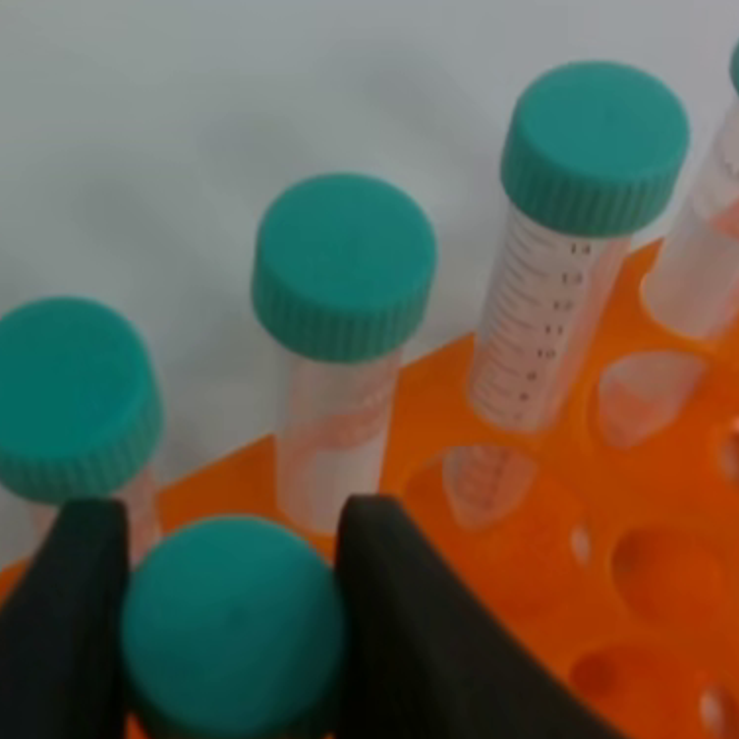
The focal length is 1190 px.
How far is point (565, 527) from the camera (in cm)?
20.6
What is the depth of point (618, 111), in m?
0.148
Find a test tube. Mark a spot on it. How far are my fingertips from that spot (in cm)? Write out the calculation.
Where the fingertips would meet: at (234, 586), depth: about 12.4 cm
Test tube: at (230, 639), depth: about 10.3 cm
Ahead = object depth - fingertip depth = 10.3 - 12.4 = -2.1 cm
Right of the fingertips: about -0.1 cm
Down from the fingertips: about -0.1 cm
Distance = sqrt(ahead^2 + right^2 + down^2) = sqrt((-2.1)^2 + (-0.1)^2 + (-0.1)^2) = 2.1 cm
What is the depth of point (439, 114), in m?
0.304
